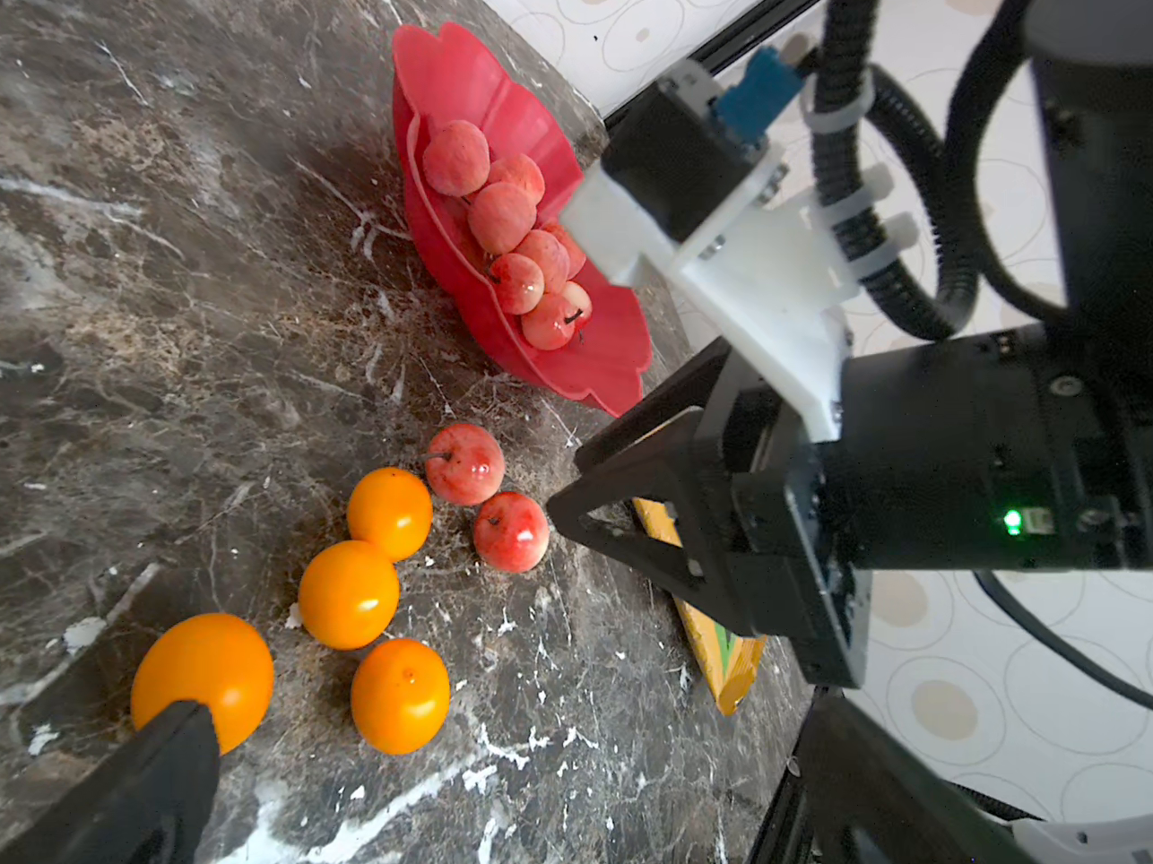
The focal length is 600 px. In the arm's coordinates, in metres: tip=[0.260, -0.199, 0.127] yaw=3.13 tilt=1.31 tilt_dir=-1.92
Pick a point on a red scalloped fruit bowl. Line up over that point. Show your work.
Red scalloped fruit bowl: at (451, 82)
Spot straight below the gripper: (146, 797)
Gap right in the image ≈ 0.040 m
Gap up in the image ≈ 0.359 m
Image right, in the arm's axes = (cos(yaw), sin(yaw)) = (cos(3.13), sin(3.13)) = (-1.000, 0.012)
Image up, in the arm's axes = (-sin(yaw), cos(yaw)) = (-0.012, -1.000)
Move = gap right × image right + gap up × image up = 0.040 × (-1.000, 0.012) + 0.359 × (-0.012, -1.000) = (-0.044, -0.359) m
Goal = tip + move = (0.260, -0.199) + (-0.044, -0.359) = (0.216, -0.558) m
Distance to move = √((-0.044)² + (-0.359)²) = 0.362 m
Lined up before moving (within 0.02 m)? 0.362 ≥ 0.02, so no
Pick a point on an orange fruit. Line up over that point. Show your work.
Orange fruit: at (205, 664)
Spot straight below the gripper: (146, 797)
Gap right in the image ≈ -0.007 m (as if seen from straight overhead; perspective puts the point's pixel right of the landing spot)
Gap up in the image ≈ 0.024 m
Image right, in the arm's axes = (cos(yaw), sin(yaw)) = (cos(3.13), sin(3.13)) = (-1.000, 0.012)
Image up, in the arm's axes = (-sin(yaw), cos(yaw)) = (-0.012, -1.000)
Move = gap right × image right + gap up × image up = -0.007 × (-1.000, 0.012) + 0.024 × (-0.012, -1.000) = (0.007, -0.024) m
Goal = tip + move = (0.260, -0.199) + (0.007, -0.024) = (0.267, -0.223) m
Distance to move = √(0.007² + (-0.024)²) = 0.025 m
Lined up before moving (within 0.02 m)? 0.025 ≥ 0.02, so no
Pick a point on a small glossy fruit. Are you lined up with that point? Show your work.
Small glossy fruit: at (349, 585)
Spot straight below the gripper: (146, 797)
Gap right in the image ≈ 0.032 m
Gap up in the image ≈ 0.055 m
Image right, in the arm's axes = (cos(yaw), sin(yaw)) = (cos(3.13), sin(3.13)) = (-1.000, 0.012)
Image up, in the arm's axes = (-sin(yaw), cos(yaw)) = (-0.012, -1.000)
Move = gap right × image right + gap up × image up = 0.032 × (-1.000, 0.012) + 0.055 × (-0.012, -1.000) = (-0.033, -0.055) m
Goal = tip + move = (0.260, -0.199) + (-0.033, -0.055) = (0.227, -0.254) m
Distance to move = √((-0.033)² + (-0.055)²) = 0.064 m
Lined up (within 0.02 m)? 0.064 ≥ 0.02, so no
